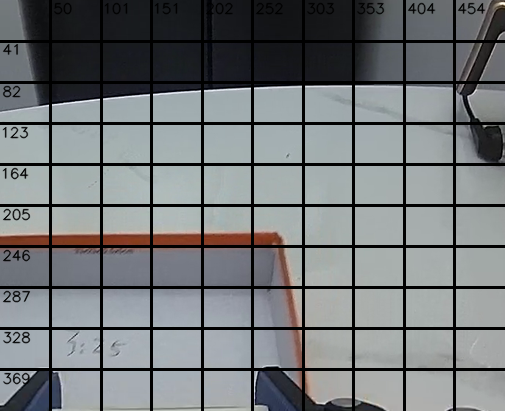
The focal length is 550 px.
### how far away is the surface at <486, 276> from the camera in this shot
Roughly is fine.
42 centimeters.

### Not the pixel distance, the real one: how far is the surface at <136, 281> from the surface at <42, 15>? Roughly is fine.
114 centimeters.

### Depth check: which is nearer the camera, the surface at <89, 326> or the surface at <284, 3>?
The surface at <89, 326>.

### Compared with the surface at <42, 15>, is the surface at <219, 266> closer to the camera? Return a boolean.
True

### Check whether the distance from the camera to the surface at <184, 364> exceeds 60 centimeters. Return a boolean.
False

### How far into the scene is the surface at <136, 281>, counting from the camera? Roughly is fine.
38 centimeters.

